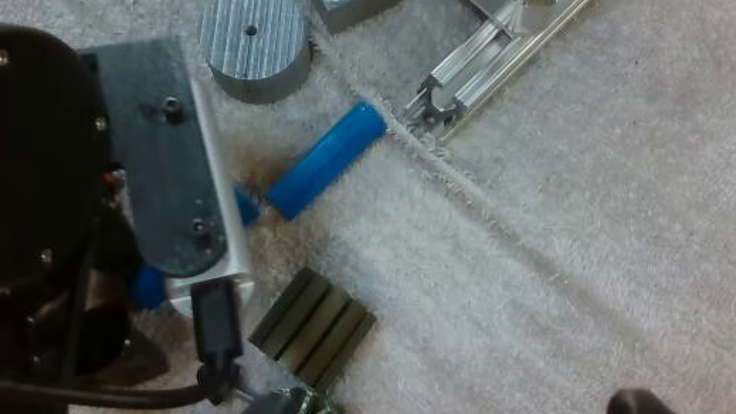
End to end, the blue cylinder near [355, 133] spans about 6.5cm.
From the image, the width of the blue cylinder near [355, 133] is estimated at 1.8cm.
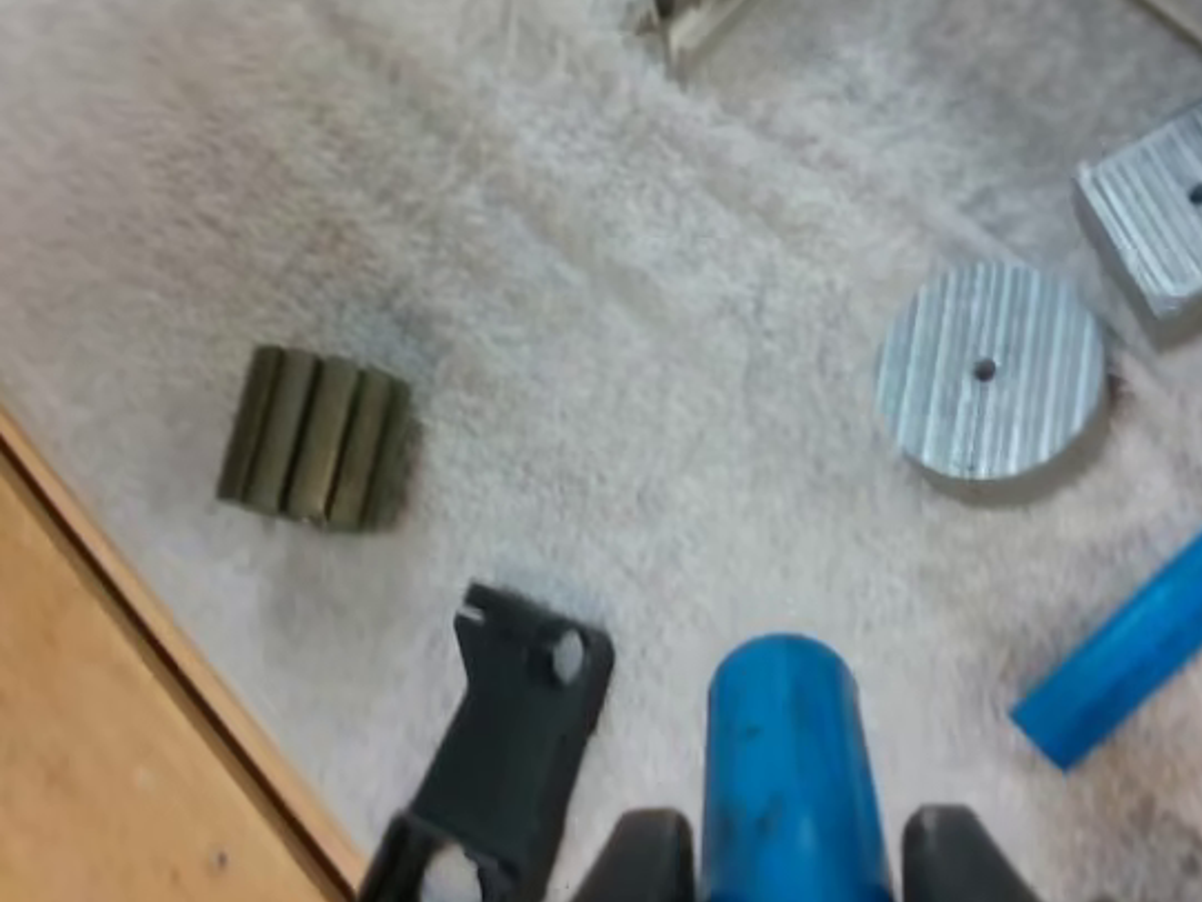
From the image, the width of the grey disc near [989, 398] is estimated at 4.8cm.
